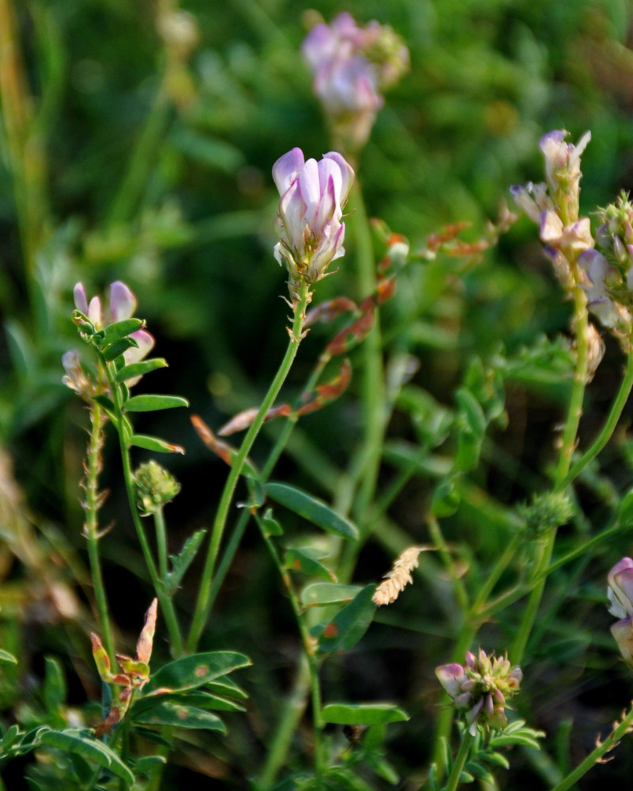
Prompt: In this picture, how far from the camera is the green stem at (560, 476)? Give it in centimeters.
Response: About 23.4 centimeters

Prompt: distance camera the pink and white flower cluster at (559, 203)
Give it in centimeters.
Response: About 22.0 centimeters

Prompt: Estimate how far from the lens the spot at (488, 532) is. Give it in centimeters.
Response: About 29.7 centimeters

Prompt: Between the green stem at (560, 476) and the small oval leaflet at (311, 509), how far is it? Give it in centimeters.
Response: About 4.8 centimeters

